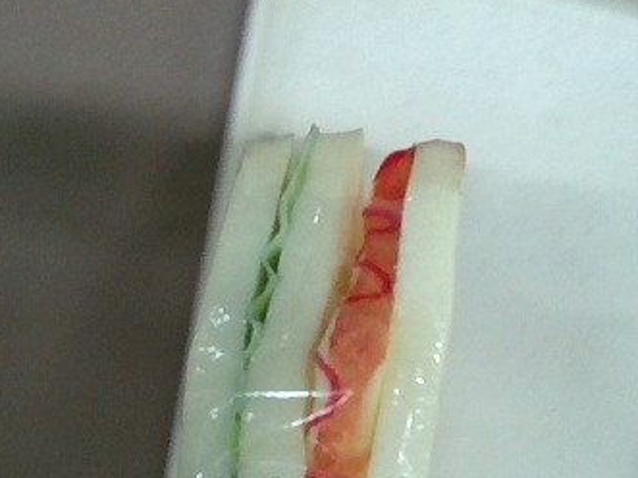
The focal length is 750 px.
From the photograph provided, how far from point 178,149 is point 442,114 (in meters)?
0.079

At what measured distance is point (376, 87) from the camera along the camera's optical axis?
219 millimetres

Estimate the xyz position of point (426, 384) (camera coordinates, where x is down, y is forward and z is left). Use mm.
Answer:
(24, 123, -18)

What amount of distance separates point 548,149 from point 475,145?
0.022 m

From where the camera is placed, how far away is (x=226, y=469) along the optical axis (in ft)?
0.387

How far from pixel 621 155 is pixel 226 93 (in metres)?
0.120

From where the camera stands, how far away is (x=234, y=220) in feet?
0.478

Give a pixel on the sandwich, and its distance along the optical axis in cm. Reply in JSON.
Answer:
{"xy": [317, 399], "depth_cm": 11.9}

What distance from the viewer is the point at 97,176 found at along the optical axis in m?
0.229

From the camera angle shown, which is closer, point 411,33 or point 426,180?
point 426,180

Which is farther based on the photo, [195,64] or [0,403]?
[0,403]

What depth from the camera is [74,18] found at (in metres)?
0.222

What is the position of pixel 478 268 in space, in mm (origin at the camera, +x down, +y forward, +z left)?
(9, 228, -50)

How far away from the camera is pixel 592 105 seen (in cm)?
21.8

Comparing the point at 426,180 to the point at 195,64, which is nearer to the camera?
the point at 426,180

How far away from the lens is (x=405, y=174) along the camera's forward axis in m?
0.146

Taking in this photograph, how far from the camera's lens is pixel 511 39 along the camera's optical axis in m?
0.216

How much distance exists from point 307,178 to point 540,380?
127 millimetres
